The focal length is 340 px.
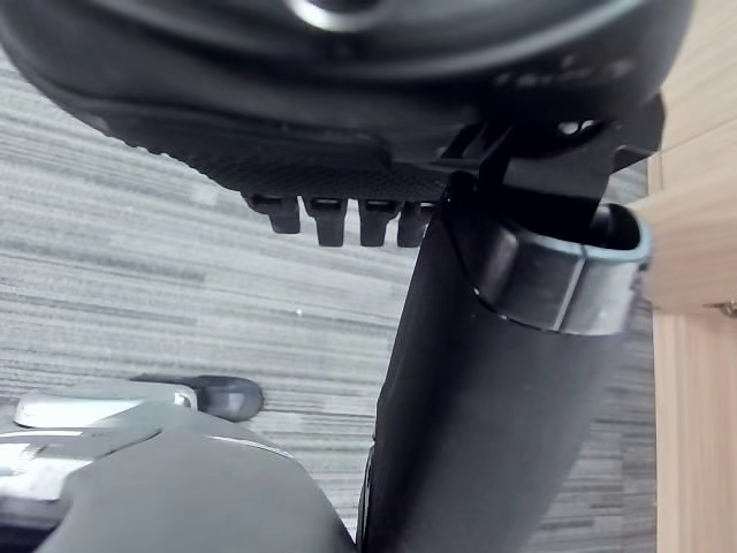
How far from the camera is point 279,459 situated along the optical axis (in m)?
0.15

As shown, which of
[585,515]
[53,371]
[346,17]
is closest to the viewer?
[346,17]

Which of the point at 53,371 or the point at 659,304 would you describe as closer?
the point at 53,371

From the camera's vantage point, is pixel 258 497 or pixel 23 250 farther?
pixel 23 250

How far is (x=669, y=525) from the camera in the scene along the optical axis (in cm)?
81.5

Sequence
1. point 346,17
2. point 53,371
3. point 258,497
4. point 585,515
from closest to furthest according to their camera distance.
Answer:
point 346,17
point 258,497
point 53,371
point 585,515

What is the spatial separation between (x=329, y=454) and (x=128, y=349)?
35.3 centimetres

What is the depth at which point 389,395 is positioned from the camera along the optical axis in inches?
2.45

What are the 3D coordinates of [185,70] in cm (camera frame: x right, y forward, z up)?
(-2.1, 3.7, 2.5)

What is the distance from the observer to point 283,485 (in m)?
0.13

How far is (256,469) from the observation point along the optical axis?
137 mm

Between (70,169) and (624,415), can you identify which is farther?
(624,415)

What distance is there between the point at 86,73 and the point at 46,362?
2.052 ft

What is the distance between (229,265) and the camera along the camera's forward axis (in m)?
0.57

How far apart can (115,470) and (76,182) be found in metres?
0.58

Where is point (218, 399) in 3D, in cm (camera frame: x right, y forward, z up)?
(-24.9, 52.7, -15.8)

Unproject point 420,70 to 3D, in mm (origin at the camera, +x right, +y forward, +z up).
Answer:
(4, 37, 24)

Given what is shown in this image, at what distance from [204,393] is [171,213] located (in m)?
0.29

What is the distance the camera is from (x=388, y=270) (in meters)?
0.67

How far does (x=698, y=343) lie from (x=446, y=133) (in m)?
1.17

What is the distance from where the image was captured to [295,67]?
37mm

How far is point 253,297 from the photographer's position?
22.70 inches

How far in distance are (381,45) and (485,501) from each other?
6.4 centimetres
